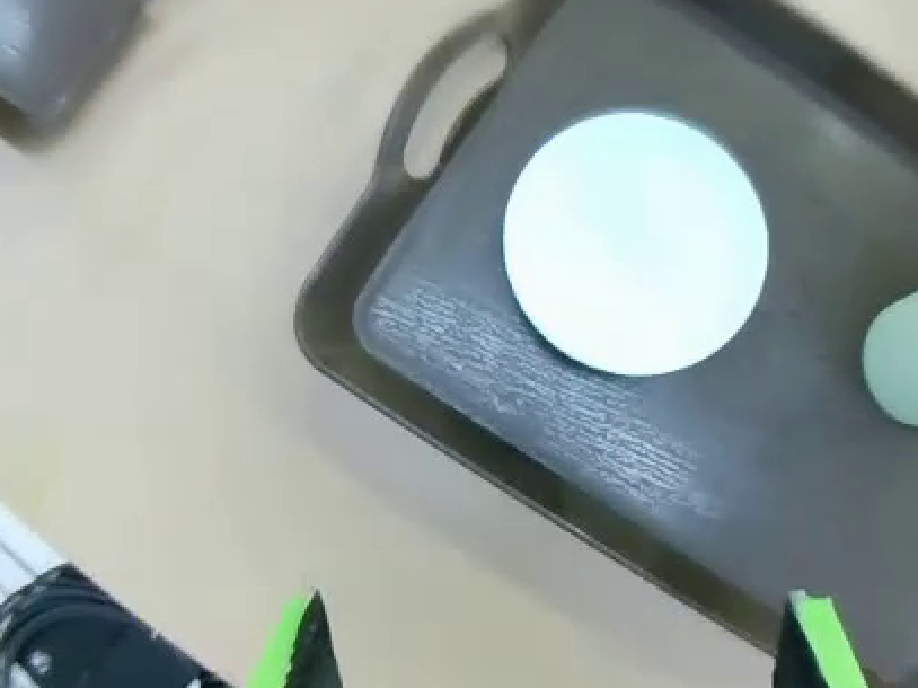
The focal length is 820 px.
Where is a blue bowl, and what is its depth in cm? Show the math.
Location: (634, 244)
Endpoints: (504, 243), (768, 243)
Size in the image = 768 - 504 = 264 px
True size: about 11.3 cm
Depth = focal length * true size / size in the image = 820 * 11.3 / 264 = 35.1 cm
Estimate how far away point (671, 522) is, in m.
0.389
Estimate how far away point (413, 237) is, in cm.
38.7
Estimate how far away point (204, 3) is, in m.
0.390
